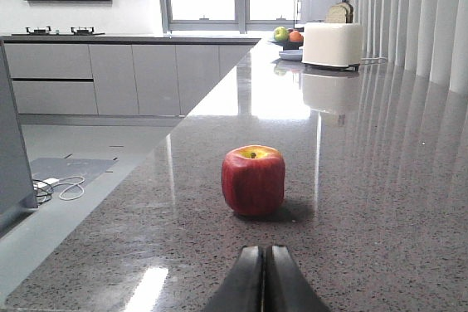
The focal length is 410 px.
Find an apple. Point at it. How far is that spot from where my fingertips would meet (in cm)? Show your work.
Where the fingertips would meet: at (264, 274), depth ≈ 12.0 cm
Apple: at (253, 169), depth ≈ 39.9 cm
Ahead = object depth − fingertip depth = 39.9 − 12.0 = 27.9 cm
Right of the fingertips ≈ -1.1 cm
Down from the fingertips ≈ -3.3 cm
Straight-line distance = √(ahead² + right² + down²) = √(27.9² + (-1.1)² + (-3.3)²) = 28.1 cm
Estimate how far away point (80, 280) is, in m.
0.326
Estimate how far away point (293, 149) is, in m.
0.658
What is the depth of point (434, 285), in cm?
32.3
